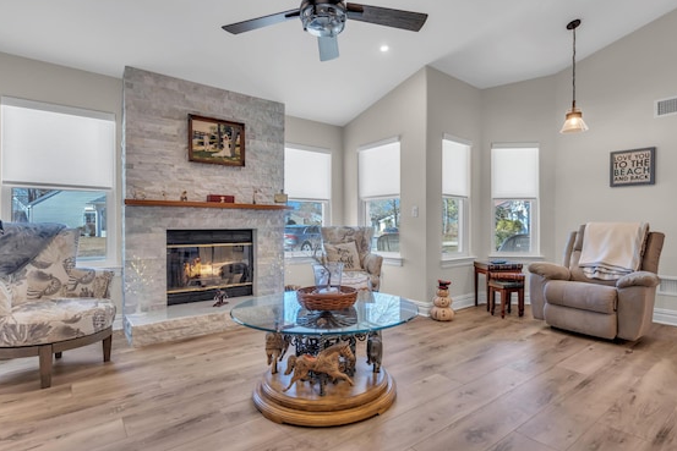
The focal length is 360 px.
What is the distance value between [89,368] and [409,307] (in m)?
2.51

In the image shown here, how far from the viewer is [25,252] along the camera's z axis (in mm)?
3082

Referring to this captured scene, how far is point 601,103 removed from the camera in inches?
169

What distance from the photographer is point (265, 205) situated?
4.49m

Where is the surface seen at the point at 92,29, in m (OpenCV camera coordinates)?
(-2.13, -1.70, 3.28)

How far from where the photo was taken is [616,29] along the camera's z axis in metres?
3.96

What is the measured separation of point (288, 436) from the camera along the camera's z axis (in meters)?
1.93

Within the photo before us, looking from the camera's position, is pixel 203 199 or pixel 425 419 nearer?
pixel 425 419

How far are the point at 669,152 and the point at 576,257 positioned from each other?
1535 mm

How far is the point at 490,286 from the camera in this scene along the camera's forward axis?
4.38 m

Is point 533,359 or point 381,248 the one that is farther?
point 381,248

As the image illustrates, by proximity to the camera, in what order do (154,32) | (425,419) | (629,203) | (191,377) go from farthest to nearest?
1. (629,203)
2. (154,32)
3. (191,377)
4. (425,419)

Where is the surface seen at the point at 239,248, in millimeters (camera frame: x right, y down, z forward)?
(-1219, 289, 4581)

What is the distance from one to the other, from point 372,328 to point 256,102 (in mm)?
3541

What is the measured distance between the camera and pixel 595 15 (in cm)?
367

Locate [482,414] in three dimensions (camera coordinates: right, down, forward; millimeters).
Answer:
(845, 1105, 2063)

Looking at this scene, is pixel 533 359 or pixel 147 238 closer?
pixel 533 359

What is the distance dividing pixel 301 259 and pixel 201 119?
88.2 inches

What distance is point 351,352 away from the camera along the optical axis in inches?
92.3

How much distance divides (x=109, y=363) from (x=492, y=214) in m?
4.59

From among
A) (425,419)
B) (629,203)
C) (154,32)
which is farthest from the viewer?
(629,203)

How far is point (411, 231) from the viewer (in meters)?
4.49

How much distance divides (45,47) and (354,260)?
147 inches
